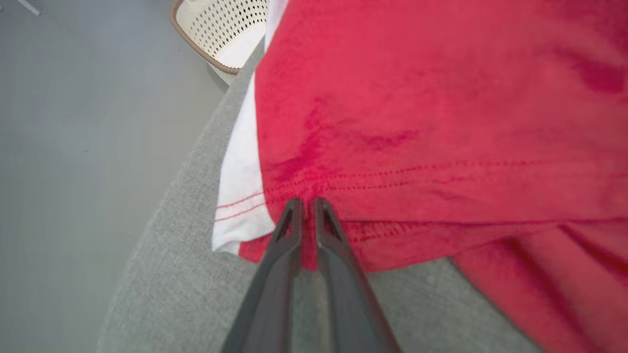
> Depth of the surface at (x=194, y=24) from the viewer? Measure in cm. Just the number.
48.6
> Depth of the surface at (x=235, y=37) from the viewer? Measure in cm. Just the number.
54.3
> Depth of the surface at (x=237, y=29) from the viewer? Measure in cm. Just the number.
53.9
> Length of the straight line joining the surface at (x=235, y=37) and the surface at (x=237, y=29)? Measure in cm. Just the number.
1.6
